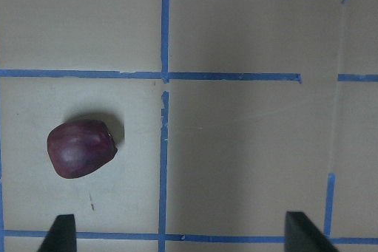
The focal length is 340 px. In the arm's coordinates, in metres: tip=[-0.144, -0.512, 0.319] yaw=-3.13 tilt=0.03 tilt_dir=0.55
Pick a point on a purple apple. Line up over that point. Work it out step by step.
Purple apple: at (81, 148)
Spot straight below the gripper: (166, 110)
Error right in the picture ≈ -0.109 m
Error up in the picture ≈ -0.042 m
Picture right, in the arm's axes = (cos(yaw), sin(yaw)) = (cos(-3.13), sin(-3.13)) = (-1.000, -0.012)
Picture up, in the arm's axes = (-sin(yaw), cos(yaw)) = (0.012, -1.000)
Move = error right * picture right + error up * picture up = -0.109 * (-1.000, -0.012) + (-0.042) * (0.012, -1.000) = (0.108, 0.043) m
New position = tip + move = (-0.144, -0.512) + (0.108, 0.043) = (-0.036, -0.469) m
Length of the move = sqrt(0.108^2 + 0.043^2) = 0.116 m
Lined up already (within 0.02 m)? 0.116 >= 0.02, so no
